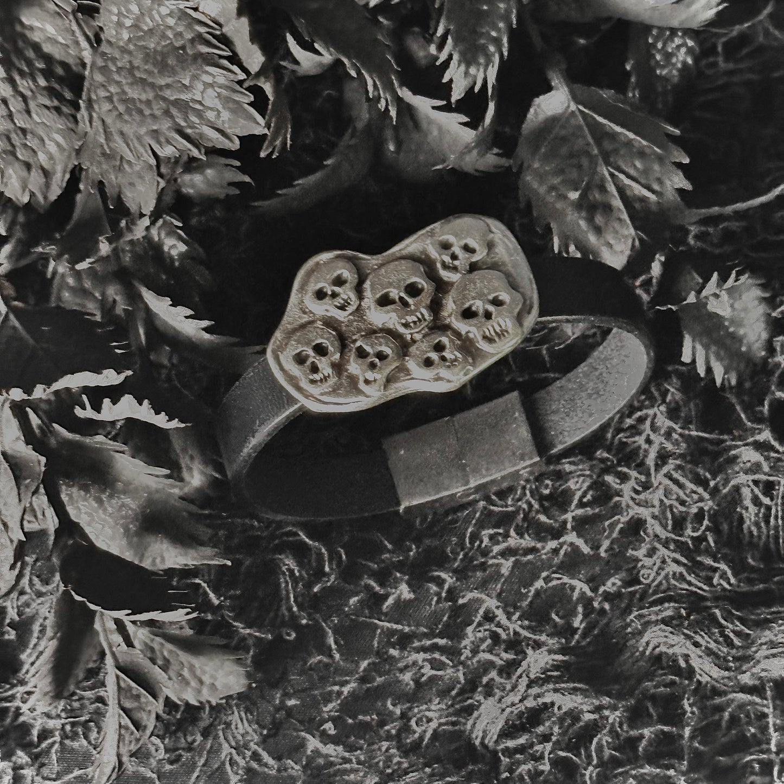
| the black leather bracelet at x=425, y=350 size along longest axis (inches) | 3 |
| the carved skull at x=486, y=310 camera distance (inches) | 8 |
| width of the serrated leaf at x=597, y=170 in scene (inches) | 1 |
